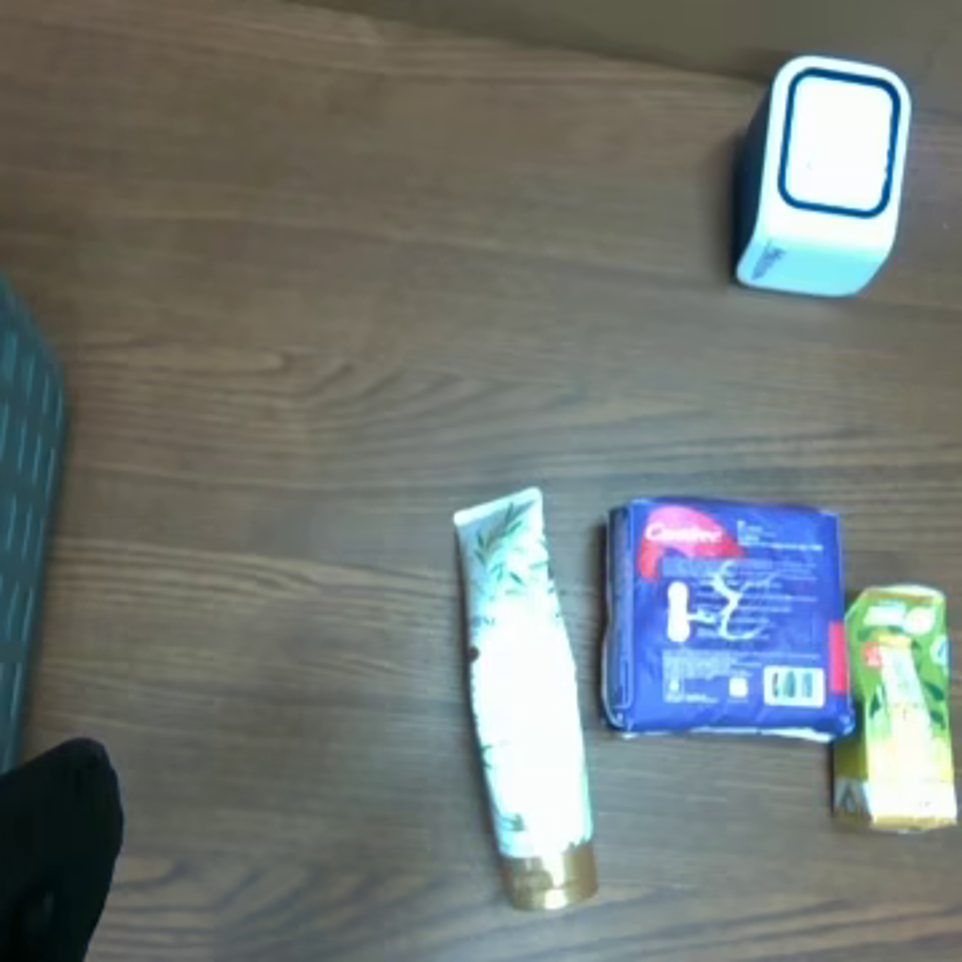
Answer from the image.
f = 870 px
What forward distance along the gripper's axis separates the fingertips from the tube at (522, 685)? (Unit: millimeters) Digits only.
283
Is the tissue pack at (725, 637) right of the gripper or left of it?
right
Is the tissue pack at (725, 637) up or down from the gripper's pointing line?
down
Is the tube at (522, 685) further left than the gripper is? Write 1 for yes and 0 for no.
1
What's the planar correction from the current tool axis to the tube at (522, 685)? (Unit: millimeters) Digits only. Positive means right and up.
(-20, -216)
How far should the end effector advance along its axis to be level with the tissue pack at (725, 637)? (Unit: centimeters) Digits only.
30.4
